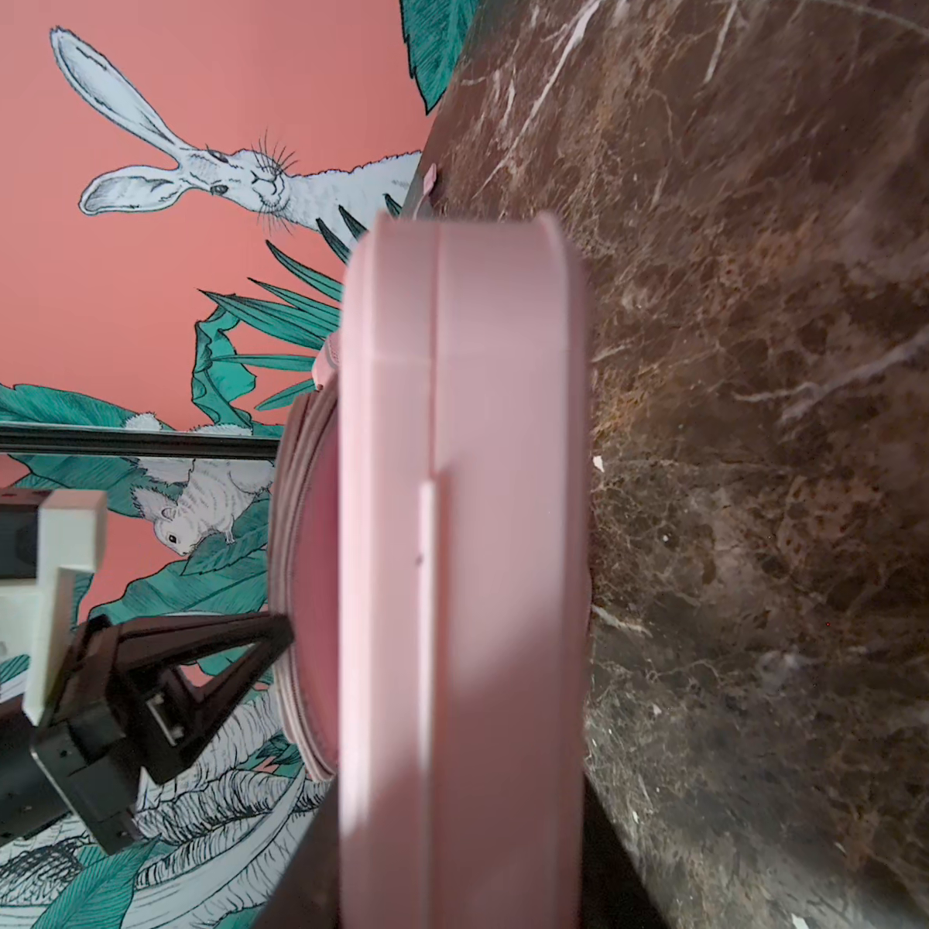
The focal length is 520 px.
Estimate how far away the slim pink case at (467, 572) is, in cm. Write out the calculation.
Actual size: about 2.7 cm
Edge pixels: (340, 572), (587, 572)
Size in the image = 587 - 340 = 247 px
Depth = focal length * actual size / size in the image = 520 * 2.7 / 247 = 5.7 cm
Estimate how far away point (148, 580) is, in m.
0.851
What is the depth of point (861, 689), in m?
0.137
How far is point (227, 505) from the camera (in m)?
0.928
